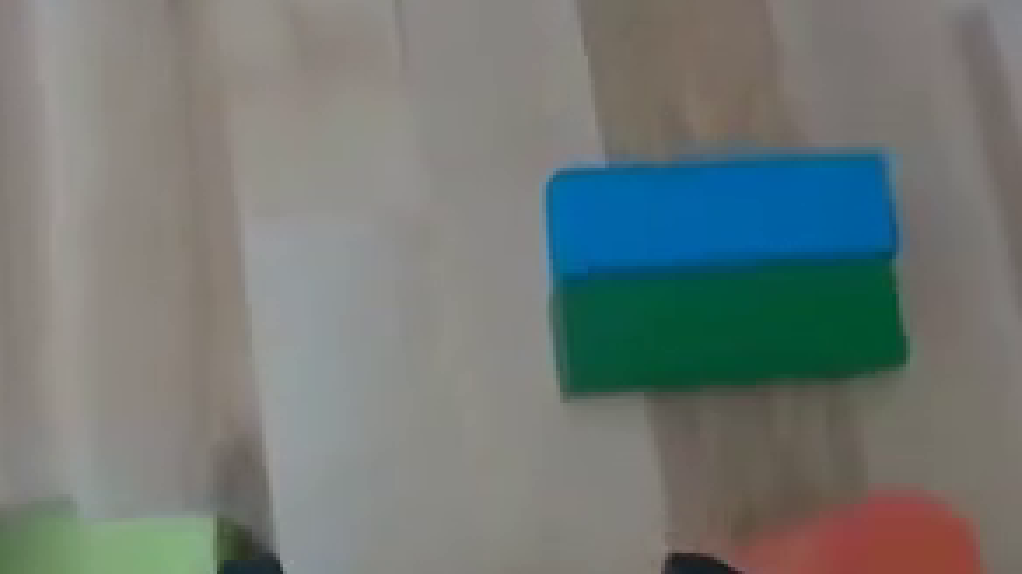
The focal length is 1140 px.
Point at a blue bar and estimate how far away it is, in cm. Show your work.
Position in the image: (796, 208)
Opposite edges: (547, 226), (893, 201)
Span in the image = √((893 - 547)² + (226 - 201)²) = 347 px
Real span ≈ 7.7 cm
Distance = focal length · real span / span in the image = 1140 · 7.7 / 347 = 25.3 cm
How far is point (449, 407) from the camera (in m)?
0.26
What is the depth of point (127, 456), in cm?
25.8
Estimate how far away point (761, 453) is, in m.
0.26
